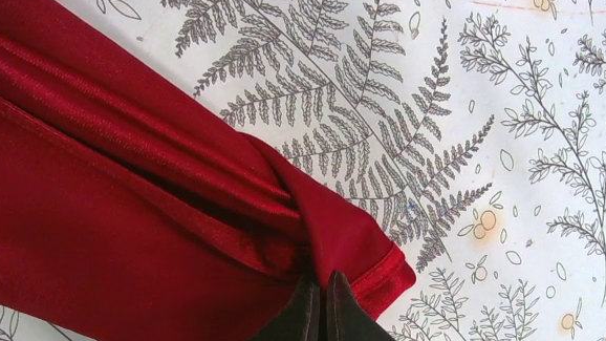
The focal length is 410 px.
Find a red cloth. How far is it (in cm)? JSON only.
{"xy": [154, 230], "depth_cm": 12.9}
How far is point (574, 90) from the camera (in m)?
0.182
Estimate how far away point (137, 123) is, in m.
0.120
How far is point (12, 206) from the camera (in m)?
0.114
